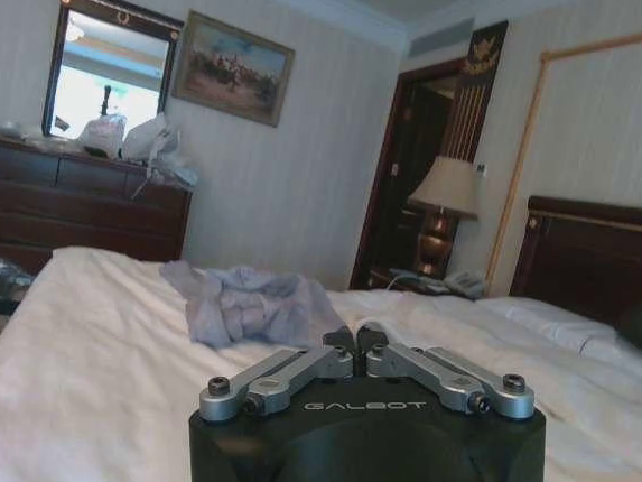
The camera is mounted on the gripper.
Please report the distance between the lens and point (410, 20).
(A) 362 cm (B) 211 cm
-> A
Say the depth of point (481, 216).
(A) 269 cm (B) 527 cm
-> A
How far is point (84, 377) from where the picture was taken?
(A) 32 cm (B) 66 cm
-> B
